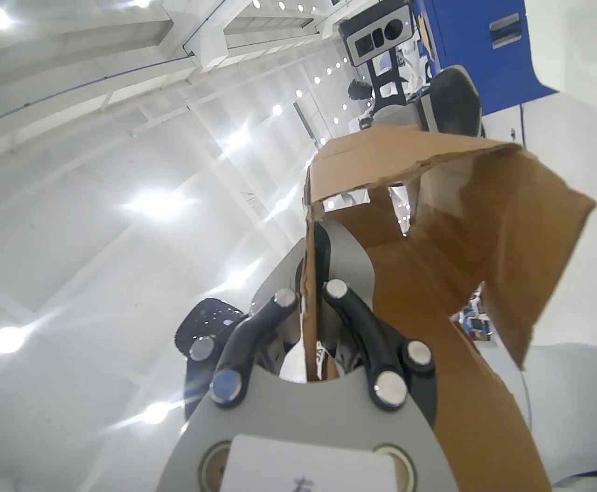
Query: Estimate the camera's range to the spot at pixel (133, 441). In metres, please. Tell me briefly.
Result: Estimated at 2.81 m.
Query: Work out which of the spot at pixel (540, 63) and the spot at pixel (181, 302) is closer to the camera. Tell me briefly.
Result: The spot at pixel (540, 63) is nearer.
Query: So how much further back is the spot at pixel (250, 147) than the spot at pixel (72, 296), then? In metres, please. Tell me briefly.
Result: I'd say 2.34 m.
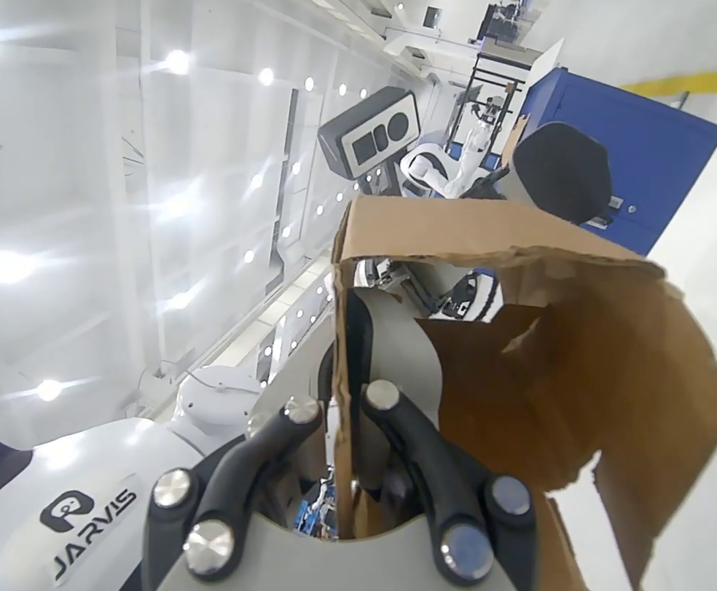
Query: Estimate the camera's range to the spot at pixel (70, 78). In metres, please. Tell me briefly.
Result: Estimated at 2.94 m.
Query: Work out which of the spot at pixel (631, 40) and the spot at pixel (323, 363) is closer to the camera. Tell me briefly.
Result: The spot at pixel (323, 363) is nearer.
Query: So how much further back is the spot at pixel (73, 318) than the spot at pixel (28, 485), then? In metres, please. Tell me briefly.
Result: I'd say 3.21 m.
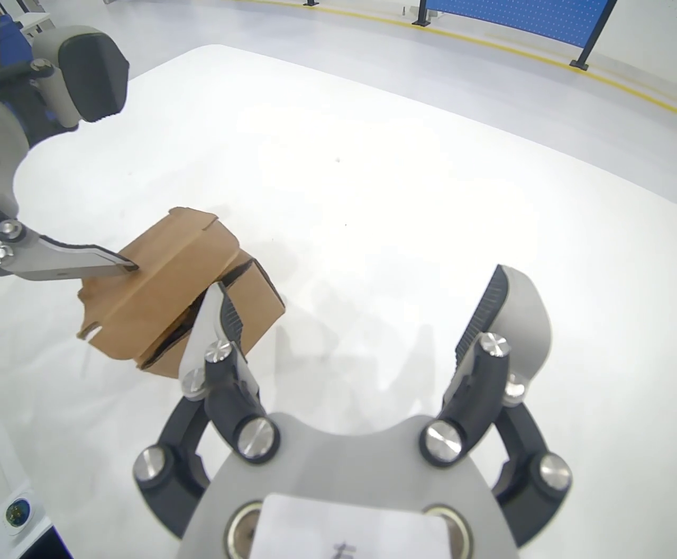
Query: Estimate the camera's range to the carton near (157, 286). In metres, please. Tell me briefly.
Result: Estimated at 0.12 m.
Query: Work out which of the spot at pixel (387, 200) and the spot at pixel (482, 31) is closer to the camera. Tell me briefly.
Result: The spot at pixel (387, 200) is nearer.
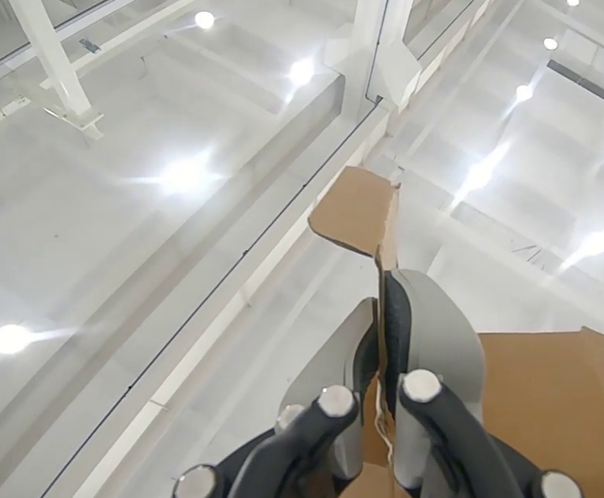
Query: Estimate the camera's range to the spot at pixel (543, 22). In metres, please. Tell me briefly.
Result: Estimated at 5.96 m.
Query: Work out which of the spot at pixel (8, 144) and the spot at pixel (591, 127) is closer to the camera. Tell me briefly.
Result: The spot at pixel (8, 144) is nearer.
